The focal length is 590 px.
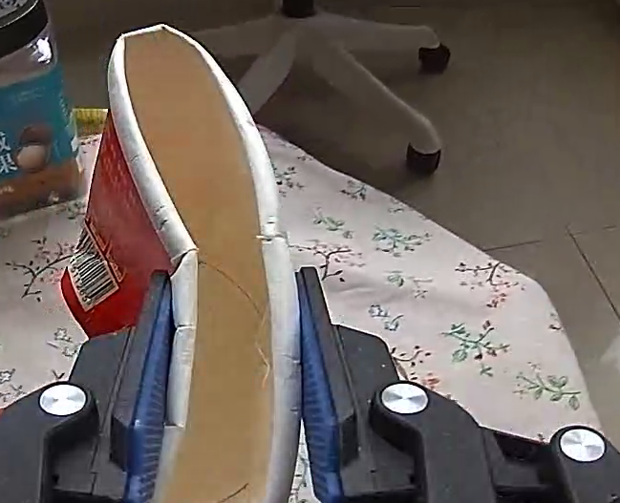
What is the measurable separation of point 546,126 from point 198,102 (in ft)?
3.22

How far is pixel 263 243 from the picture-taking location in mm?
114

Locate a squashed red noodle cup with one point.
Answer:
(209, 285)

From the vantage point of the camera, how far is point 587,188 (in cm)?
87.5

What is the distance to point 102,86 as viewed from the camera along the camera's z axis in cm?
101.0

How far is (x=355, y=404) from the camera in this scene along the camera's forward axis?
8.6 centimetres

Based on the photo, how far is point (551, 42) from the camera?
1200mm

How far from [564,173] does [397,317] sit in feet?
2.14

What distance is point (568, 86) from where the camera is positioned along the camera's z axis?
3.542 feet

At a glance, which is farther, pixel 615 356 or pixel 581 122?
pixel 581 122

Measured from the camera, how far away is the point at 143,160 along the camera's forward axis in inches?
4.73

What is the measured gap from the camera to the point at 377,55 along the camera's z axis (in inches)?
43.96

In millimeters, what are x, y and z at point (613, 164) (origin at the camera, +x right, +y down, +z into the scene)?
(527, -127, 915)

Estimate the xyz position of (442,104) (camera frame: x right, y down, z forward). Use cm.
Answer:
(24.0, -25.3, 100.8)

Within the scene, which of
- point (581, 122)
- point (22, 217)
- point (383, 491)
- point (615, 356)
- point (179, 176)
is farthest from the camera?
point (581, 122)

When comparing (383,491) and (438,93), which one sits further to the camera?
(438,93)

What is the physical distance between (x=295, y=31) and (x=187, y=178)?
80.8 cm

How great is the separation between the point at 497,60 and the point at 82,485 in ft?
3.99
